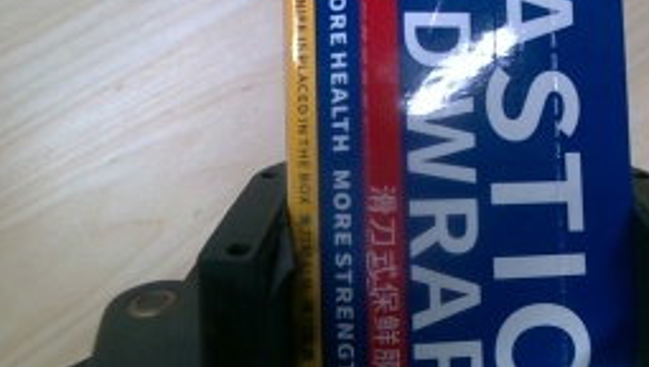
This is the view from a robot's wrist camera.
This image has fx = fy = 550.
The range from the camera to the surface at <563, 340> is 81 mm.
The surface at <255, 194> appears at a camera distance of 92 mm.
The surface at <456, 230> lies at a distance from the surface at <120, 358> of about 48 mm.
The depth of the surface at <390, 70> exceeds that of the surface at <120, 358> by 23 mm.
Of the two, the surface at <579, 108> and the surface at <276, 159>, the one nearest the camera is the surface at <579, 108>.
The real-world distance between the surface at <390, 70> and the surface at <276, 159> is approximately 140 mm.
As far as I can tell, the surface at <456, 230> is 83 mm from the camera.
